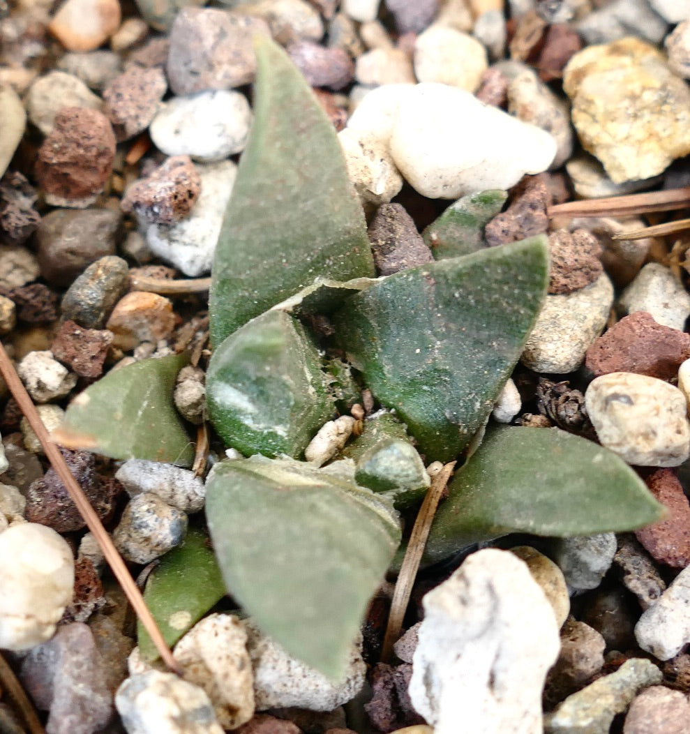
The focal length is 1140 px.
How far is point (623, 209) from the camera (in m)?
0.149
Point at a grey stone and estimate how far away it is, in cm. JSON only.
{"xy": [75, 241], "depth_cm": 14.4}
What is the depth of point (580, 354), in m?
0.135
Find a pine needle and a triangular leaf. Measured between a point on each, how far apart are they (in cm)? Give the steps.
Pine needle: pixel (413, 559), depth: about 12.8 cm
Triangular leaf: pixel (285, 204), depth: about 11.7 cm
Offset across the image: about 4.1 cm
Depth offset = 12.8 - 11.7 = 1.1 cm
Straight-line distance = sqrt(offset across the image^2 + depth offset^2) = sqrt(4.1^2 + 1.1^2) = 4.2 cm
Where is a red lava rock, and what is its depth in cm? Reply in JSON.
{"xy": [212, 50], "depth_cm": 15.1}
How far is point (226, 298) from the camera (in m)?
0.123
